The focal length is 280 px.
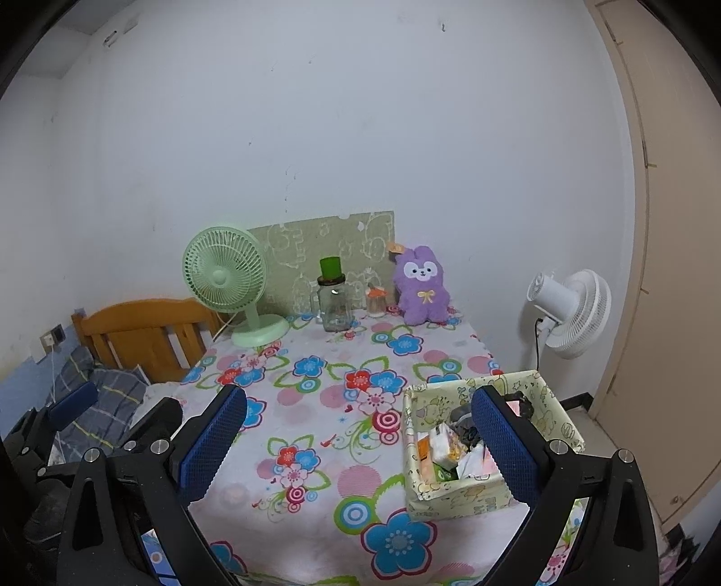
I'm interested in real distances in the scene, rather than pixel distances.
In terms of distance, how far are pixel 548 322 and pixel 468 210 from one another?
16.62 inches

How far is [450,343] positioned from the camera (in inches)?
24.05

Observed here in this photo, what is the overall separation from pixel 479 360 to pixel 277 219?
2.122ft

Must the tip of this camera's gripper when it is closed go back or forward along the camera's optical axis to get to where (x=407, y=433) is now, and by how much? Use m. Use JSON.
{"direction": "forward", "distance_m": 0.147}

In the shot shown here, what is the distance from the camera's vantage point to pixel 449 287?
83.6 centimetres

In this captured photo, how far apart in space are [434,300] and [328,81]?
69.3 centimetres

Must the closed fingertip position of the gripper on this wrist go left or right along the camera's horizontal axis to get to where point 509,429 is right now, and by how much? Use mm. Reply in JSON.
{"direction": "right", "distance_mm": 50}

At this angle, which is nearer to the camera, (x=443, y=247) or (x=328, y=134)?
(x=328, y=134)

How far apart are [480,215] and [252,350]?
755 millimetres

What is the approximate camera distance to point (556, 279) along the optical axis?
82.1 centimetres

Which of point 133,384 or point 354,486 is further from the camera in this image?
point 133,384

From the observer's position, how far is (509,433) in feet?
0.250

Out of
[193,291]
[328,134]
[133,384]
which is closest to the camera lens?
[193,291]

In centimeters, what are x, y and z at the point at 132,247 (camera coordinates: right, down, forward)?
(-83.2, -22.8, 75.4)

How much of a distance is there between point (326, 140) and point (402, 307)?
20.12 inches

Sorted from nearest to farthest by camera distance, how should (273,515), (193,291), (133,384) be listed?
(273,515) → (193,291) → (133,384)

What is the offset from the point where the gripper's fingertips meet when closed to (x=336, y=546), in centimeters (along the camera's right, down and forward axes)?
(-2.5, 23.6, 10.2)

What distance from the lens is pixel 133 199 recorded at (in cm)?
68.8

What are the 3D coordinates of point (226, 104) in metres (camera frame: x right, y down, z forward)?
(-0.396, -0.617, 0.600)

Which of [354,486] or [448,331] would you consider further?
[448,331]

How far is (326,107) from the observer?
62.8 centimetres

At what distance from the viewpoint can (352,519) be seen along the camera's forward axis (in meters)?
0.266

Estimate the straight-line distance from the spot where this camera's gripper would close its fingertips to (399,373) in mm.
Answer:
422

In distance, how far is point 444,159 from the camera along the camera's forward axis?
2.256ft

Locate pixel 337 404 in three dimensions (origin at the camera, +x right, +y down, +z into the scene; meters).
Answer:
(-0.037, 0.169, 0.471)

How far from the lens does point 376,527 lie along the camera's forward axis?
9.97 inches

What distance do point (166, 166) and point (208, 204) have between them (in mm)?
231
